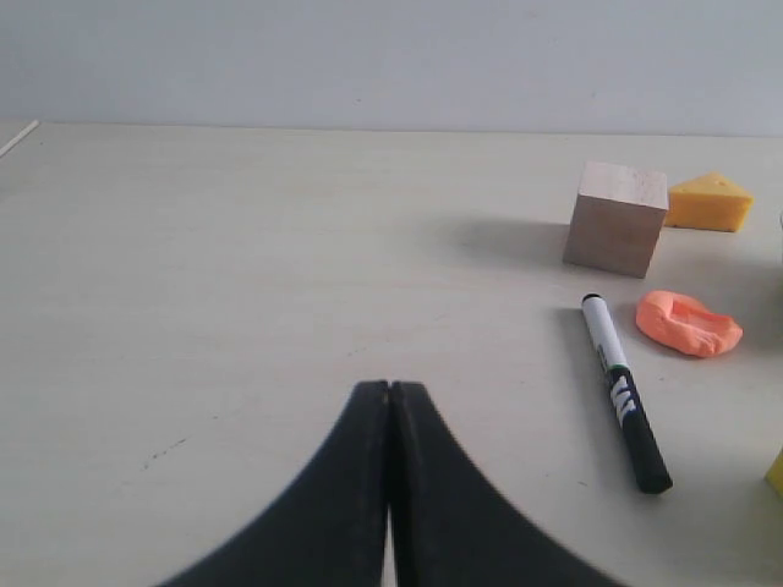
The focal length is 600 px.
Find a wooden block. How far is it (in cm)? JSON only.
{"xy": [620, 208], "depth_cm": 42.8}
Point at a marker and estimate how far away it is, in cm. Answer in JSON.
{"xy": [653, 479], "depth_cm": 29.8}
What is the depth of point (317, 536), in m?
0.066
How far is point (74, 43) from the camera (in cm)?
60.9
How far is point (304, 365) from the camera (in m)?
0.370
